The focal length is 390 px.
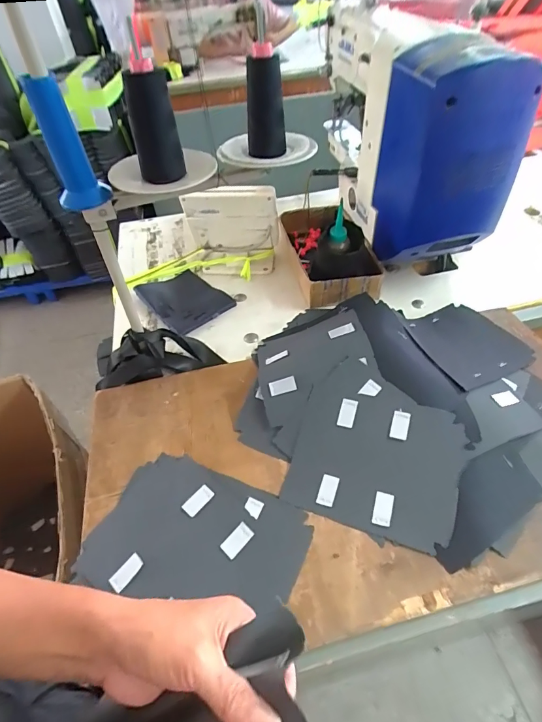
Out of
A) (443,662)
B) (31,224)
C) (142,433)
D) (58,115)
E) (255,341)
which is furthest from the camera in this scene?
(31,224)

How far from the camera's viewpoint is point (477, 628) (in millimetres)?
1019

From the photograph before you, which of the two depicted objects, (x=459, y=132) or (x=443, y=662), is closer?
(x=459, y=132)

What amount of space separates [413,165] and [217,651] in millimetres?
637

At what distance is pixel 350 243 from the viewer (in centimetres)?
67.9

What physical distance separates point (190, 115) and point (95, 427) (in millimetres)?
1861

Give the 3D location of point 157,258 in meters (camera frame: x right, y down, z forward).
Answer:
(-0.277, -0.250, 0.950)

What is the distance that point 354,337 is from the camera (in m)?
0.569

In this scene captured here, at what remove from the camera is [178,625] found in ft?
0.748

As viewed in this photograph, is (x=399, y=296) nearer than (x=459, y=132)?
No

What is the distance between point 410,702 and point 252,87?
4.310 feet

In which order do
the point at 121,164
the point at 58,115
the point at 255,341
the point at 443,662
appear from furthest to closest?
the point at 443,662, the point at 255,341, the point at 121,164, the point at 58,115

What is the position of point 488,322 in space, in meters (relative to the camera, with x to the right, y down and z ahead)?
(0.390, -0.070, 0.695)

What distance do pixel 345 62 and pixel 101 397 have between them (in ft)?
2.769

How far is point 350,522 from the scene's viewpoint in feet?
1.519

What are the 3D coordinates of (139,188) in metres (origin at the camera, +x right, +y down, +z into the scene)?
(-0.150, -0.197, 0.443)

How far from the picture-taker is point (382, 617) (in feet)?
1.327

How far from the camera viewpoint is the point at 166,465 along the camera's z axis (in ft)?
1.741

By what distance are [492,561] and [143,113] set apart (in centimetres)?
60.4

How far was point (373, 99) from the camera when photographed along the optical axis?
0.630m

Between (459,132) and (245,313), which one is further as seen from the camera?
(245,313)

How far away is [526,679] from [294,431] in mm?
1039

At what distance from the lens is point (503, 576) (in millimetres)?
422
